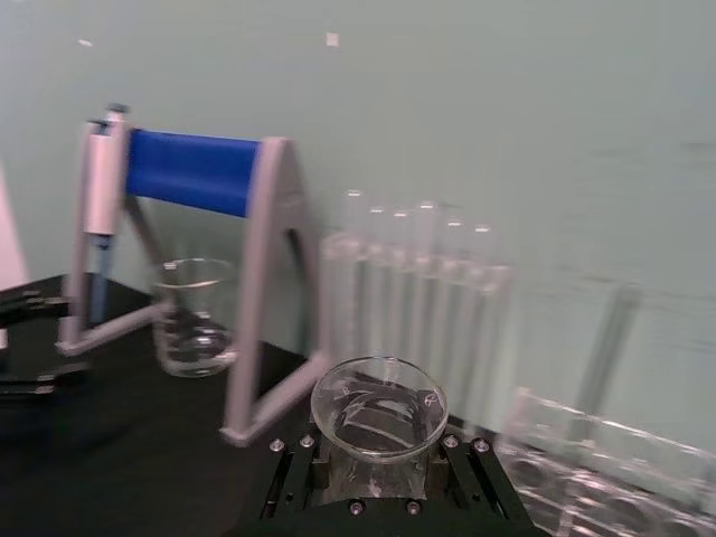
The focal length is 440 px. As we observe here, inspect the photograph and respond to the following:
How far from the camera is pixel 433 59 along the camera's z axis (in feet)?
1.191

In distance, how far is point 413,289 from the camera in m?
0.431

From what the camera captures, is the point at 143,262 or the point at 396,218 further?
the point at 143,262

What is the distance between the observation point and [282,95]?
1.496ft

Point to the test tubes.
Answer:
(415, 279)

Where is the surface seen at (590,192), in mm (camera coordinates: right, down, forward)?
(177, -57, 330)

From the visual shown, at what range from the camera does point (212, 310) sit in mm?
487

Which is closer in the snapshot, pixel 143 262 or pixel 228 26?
pixel 228 26

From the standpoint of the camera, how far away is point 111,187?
17.80 inches

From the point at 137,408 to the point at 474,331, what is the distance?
0.346 meters

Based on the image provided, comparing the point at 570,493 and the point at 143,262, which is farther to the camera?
the point at 143,262

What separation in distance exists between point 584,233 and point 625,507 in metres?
0.215

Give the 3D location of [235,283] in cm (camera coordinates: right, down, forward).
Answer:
(-15.9, 2.0, 58.6)

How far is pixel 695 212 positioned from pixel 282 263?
39.0 centimetres

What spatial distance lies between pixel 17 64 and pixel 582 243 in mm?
885

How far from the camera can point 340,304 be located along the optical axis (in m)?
0.423

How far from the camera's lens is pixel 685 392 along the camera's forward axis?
0.336 metres

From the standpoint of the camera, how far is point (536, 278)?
1.219 feet
